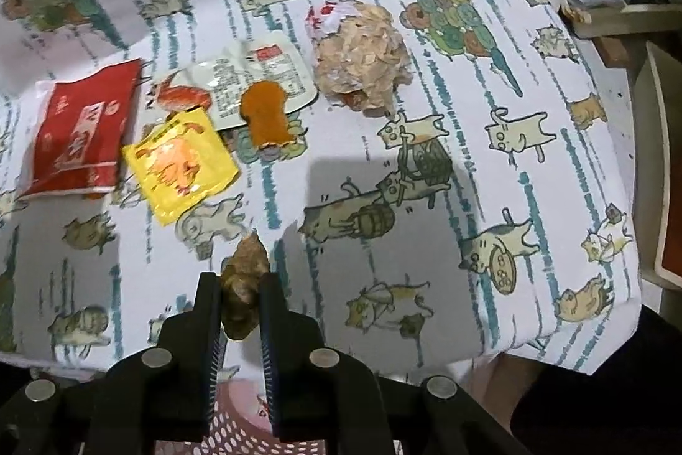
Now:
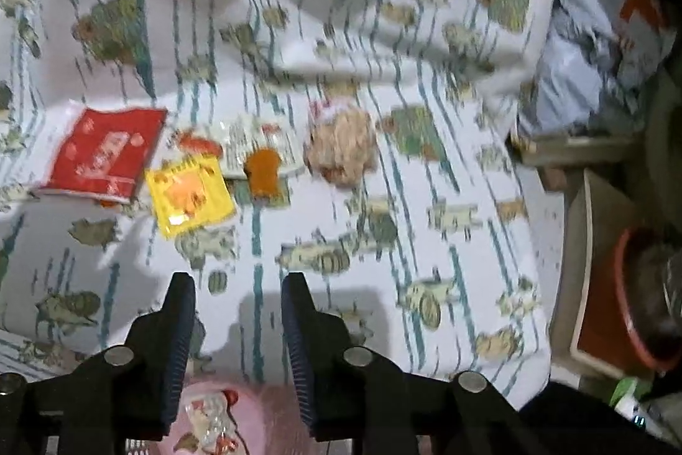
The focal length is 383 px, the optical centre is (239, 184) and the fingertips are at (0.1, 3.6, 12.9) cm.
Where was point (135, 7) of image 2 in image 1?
out of view
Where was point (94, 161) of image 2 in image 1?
[70, 148]
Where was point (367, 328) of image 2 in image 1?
[425, 306]
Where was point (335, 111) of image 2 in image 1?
[339, 17]
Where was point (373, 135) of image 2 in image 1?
[398, 37]
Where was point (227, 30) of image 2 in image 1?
out of view
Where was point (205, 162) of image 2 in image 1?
[190, 118]
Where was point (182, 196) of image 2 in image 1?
[171, 168]
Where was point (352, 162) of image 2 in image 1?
[375, 83]
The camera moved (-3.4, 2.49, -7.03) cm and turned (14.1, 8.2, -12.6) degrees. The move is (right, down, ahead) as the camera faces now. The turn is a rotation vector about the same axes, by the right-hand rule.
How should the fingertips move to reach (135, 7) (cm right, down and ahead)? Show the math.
Match in image 1: out of view, so can't triangulate
Estimated depth ≈ 29.4 cm
Right of the camera ≈ -8.8 cm
Down from the camera ≈ -15.2 cm
From the fingertips = (right, down, depth) - fingertips = (-8.8, -15.2, 29.4) - (0.1, 3.6, 12.9) = (-8.9, -18.8, 16.5) cm
Would the fingertips close on that exact spot? no
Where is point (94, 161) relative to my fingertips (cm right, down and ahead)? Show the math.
Match in image 1: (70, 148)
Lens distortion: small
Without the rotation = (70, 148) rotated by (-14.1, -8.2, 12.6) degrees = (3, 198)
Disparity in x = 3 - 94 = -91 px
Pixels from centre = 3 - 239 = -236 px
Depth = (focal length * move right - pixels from centre * move ahead) / disparity = (383 * (-3.4) - (-236) * (-7.03)) / (-91) = (-1302.2 - 1659.08) / (-91) = -2961.28 / (-91) = 32.5 cm
Right of the camera ≈ -12.9 cm
Down from the camera ≈ -2.1 cm
From the fingertips = (right, down, depth) - fingertips = (-12.9, -2.1, 32.5) - (0.1, 3.6, 12.9) = (-13.0, -5.7, 19.6) cm
Would the fingertips close on that exact spot? no
